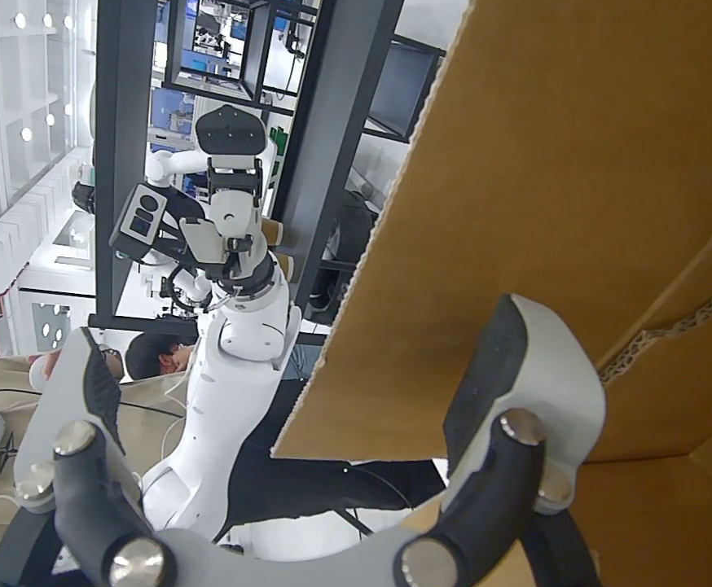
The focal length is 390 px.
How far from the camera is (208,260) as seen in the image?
1.034ft

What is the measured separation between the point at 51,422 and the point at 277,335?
14.88 inches

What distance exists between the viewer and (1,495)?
651mm

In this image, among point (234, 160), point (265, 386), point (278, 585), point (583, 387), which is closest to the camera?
point (278, 585)

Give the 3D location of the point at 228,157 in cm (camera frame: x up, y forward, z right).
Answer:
(11.1, 32.3, -11.0)

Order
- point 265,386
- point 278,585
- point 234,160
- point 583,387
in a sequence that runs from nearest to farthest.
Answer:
point 278,585
point 583,387
point 234,160
point 265,386

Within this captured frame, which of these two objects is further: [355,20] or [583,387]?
[355,20]

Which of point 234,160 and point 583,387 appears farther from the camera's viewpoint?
point 234,160

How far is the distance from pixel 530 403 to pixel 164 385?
85.8 centimetres

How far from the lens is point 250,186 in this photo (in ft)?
1.098

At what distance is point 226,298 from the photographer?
1.333 ft

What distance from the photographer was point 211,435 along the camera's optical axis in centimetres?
50.8

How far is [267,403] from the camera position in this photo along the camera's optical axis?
1.653 ft

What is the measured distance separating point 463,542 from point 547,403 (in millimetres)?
30

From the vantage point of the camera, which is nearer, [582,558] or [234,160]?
[582,558]

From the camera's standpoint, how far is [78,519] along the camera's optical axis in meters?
0.061

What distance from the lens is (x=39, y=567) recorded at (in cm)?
6.4

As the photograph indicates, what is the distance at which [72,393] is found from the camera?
0.084 metres

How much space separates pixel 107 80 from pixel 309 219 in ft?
1.194

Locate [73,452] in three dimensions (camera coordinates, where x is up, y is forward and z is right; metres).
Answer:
(-0.031, 0.068, -0.053)

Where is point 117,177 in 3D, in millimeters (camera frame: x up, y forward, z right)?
(162, 523, -344)

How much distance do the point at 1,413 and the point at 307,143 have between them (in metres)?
0.820
